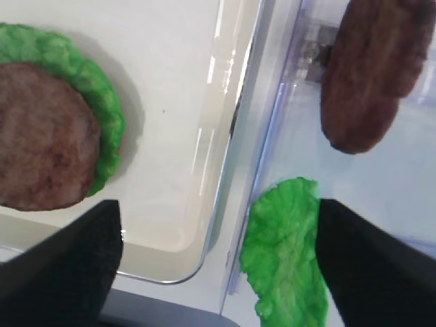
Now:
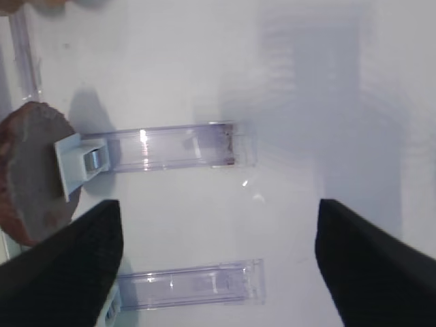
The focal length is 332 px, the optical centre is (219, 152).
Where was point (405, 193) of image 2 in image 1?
out of view
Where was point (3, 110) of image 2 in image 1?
out of view
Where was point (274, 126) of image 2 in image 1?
out of view
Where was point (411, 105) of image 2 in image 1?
out of view
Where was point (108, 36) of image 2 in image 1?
out of view
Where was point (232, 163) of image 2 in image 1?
out of view
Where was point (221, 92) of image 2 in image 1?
out of view
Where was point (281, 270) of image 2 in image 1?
out of view
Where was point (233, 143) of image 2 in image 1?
out of view
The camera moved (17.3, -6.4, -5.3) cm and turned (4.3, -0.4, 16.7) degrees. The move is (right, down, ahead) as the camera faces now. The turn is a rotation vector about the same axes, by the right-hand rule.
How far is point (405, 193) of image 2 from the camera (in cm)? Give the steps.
Match in image 1: out of view, so can't triangulate
Depth ~ 27.5 cm
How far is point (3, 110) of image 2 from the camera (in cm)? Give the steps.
Match in image 1: out of view, so can't triangulate
Depth ~ 26.2 cm
